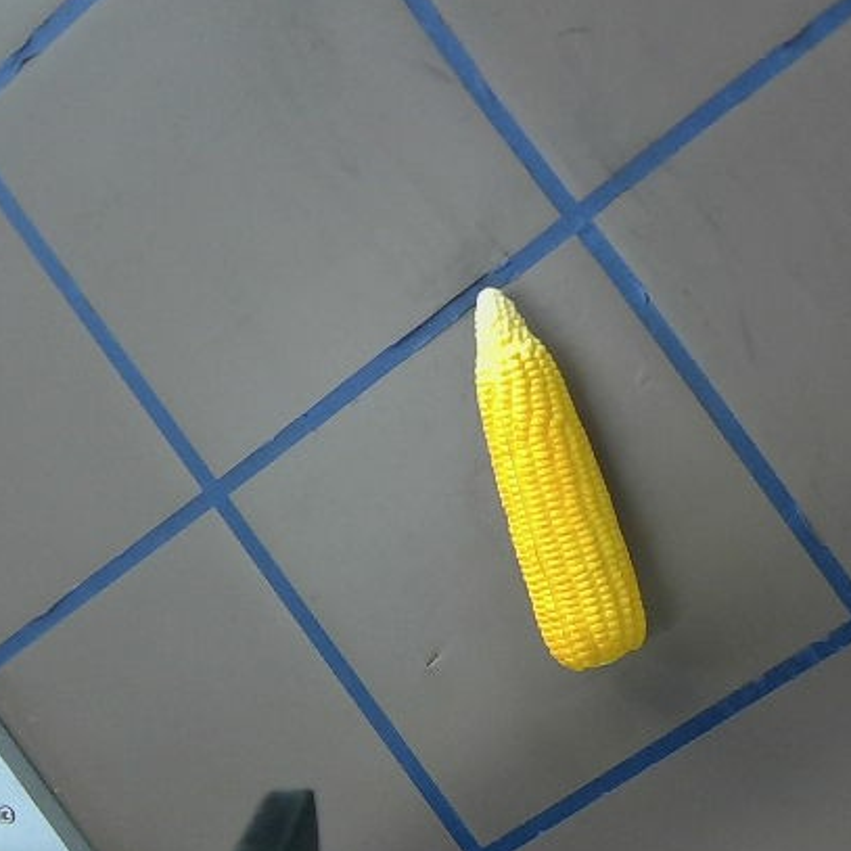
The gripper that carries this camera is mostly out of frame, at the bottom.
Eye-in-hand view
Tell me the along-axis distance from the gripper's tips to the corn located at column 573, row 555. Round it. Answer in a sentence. The corn located at column 573, row 555 lies ahead of the gripper tips, along the gripper axis, by 28 centimetres.
